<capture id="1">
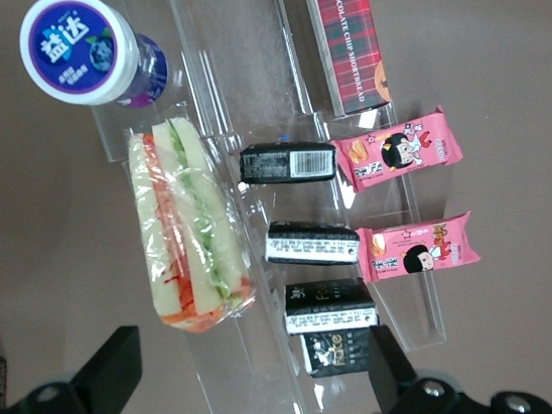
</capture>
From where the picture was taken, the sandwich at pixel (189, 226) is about 21.7 centimeters away.
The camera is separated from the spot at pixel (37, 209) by 44.2 centimeters.
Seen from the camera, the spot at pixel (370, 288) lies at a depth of 45.5 centimeters.
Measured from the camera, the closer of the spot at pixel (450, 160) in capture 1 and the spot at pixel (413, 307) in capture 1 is the spot at pixel (450, 160) in capture 1.
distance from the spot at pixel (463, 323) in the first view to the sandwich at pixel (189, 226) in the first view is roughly 39.5 centimeters
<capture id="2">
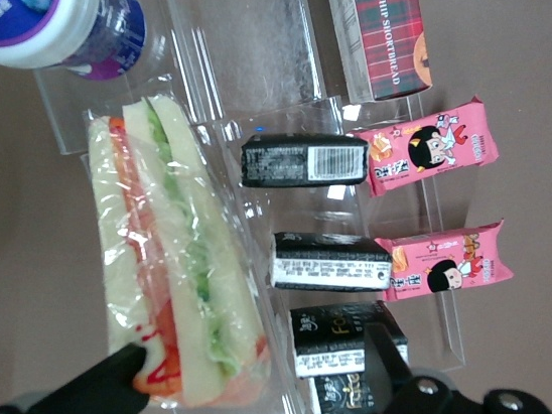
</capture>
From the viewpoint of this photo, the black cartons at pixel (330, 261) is 23.6 centimeters away.
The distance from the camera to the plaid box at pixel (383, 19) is 23.5 centimeters.
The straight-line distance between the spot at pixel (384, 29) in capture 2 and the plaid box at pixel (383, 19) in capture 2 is 0.6 centimeters.
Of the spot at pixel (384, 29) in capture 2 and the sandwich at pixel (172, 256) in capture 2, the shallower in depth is the sandwich at pixel (172, 256) in capture 2.
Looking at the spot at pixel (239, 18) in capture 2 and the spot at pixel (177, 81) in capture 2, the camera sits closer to the spot at pixel (177, 81) in capture 2.
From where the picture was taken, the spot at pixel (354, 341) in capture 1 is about 34.1 centimeters away.
